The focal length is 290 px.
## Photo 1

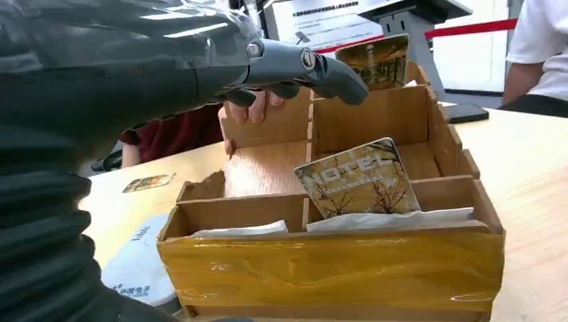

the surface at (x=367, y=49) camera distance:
8.6 in
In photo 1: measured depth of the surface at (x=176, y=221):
7.4 in
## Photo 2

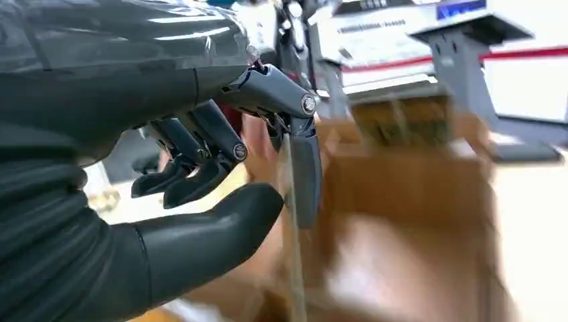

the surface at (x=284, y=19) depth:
81.7 in
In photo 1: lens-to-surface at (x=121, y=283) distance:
8.2 in
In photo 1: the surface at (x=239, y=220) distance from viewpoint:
7.6 in
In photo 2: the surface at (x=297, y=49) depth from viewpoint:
83.3 in
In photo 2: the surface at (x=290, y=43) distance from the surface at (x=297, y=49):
2.7 in
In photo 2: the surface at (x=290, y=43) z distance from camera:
83.3 in
